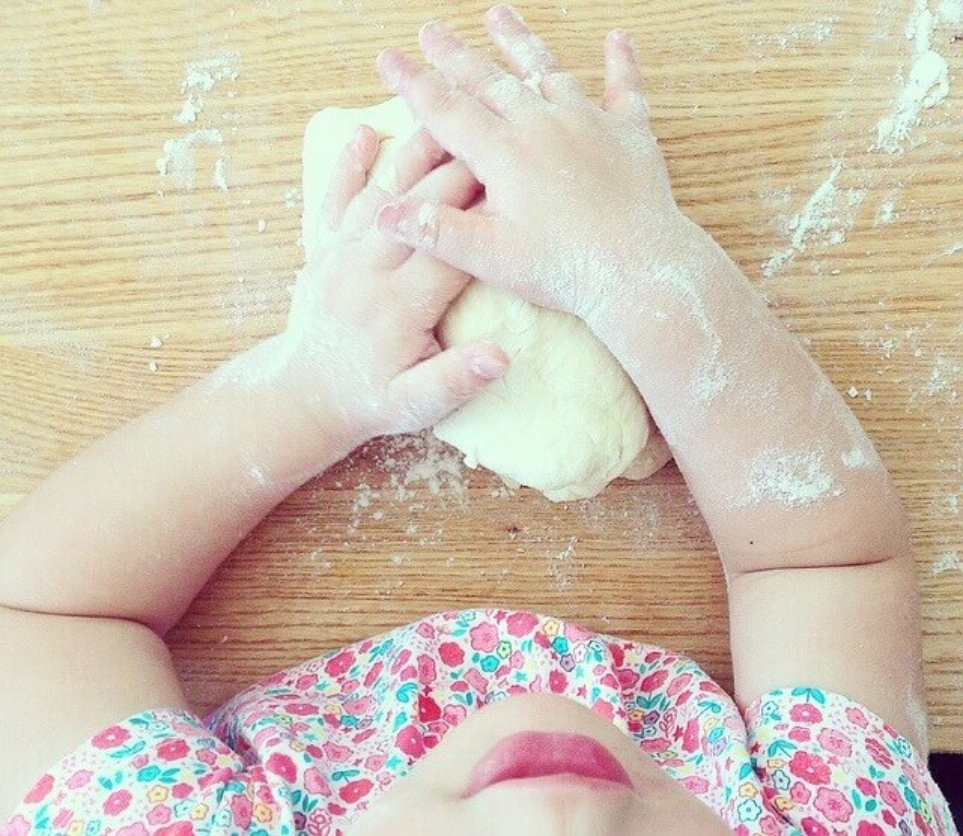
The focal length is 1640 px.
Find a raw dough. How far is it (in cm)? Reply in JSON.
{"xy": [546, 352], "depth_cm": 57.7}
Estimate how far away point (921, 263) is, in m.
0.614
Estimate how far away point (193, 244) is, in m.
0.632
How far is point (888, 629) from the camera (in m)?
0.583
